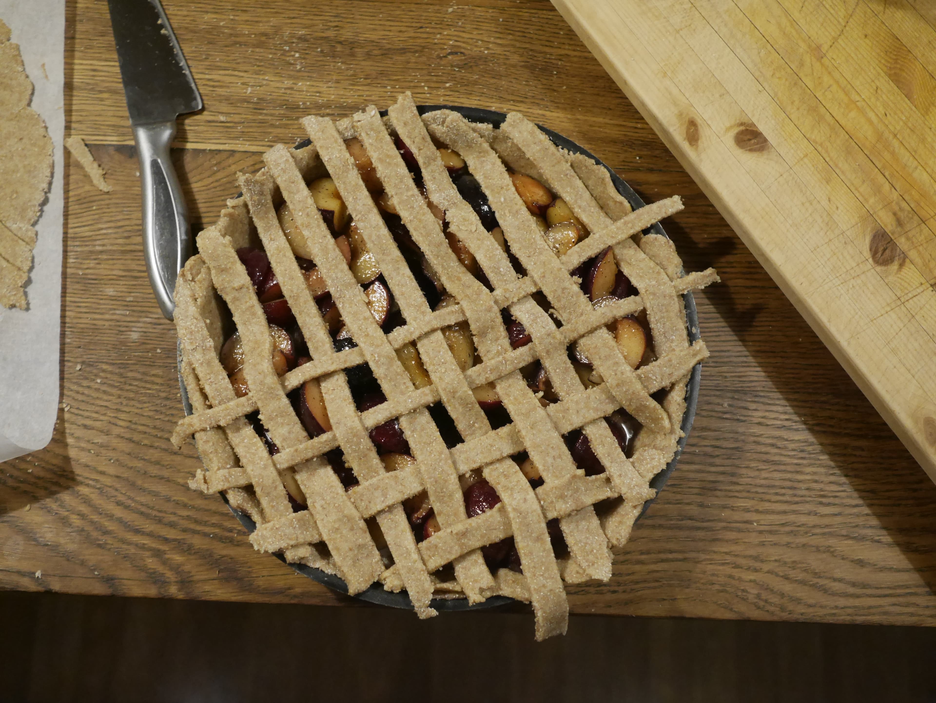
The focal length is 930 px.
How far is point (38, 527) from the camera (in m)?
0.538
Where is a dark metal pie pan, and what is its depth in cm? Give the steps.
Location: (654, 483)
Edge pixels: (374, 599), (624, 183)
Size in pixels = √((624 - 374)² + (599 - 183)²) = 485 px
True size ≈ 23.9 cm
Depth = focal length · true size / size in pixels = 930 · 23.9 / 485 = 45.8 cm
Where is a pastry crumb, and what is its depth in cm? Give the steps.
Location: (88, 163)
Edge pixels: (69, 137), (109, 192)
Size in pixels = √((109 - 69)² + (192 - 137)²) = 68 px
True size ≈ 4.0 cm
Depth = focal length · true size / size in pixels = 930 · 4.0 / 68 = 54.7 cm
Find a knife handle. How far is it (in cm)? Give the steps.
Location: (163, 212)
Edge pixels: (155, 123), (170, 318)
Size in pixels = √((170 - 155)² + (318 - 123)²) = 196 px
True size ≈ 11.0 cm
Depth = focal length · true size / size in pixels = 930 · 11.0 / 196 = 52.2 cm
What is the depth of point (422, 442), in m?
0.442
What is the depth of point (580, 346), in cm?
45.4
